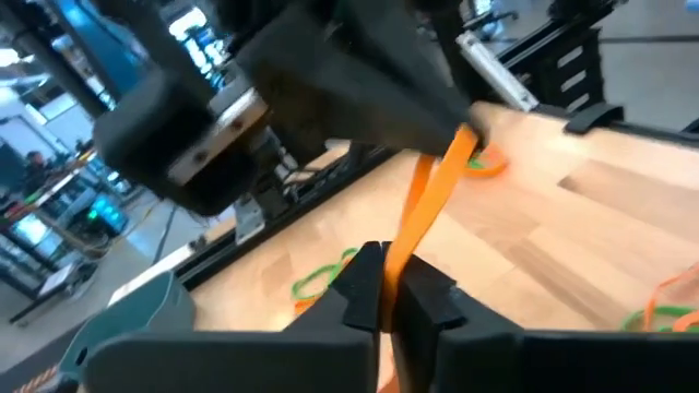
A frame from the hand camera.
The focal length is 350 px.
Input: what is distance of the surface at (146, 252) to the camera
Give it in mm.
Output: Estimated at 3392 mm.
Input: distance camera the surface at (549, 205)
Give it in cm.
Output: Depth: 33.1 cm.
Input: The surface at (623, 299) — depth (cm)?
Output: 23.6 cm or so.
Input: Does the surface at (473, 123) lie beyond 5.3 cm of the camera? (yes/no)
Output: yes
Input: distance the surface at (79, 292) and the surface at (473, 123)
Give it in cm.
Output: About 439.5 cm apart.
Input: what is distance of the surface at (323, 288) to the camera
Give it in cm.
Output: The surface at (323, 288) sits about 39.8 cm away.
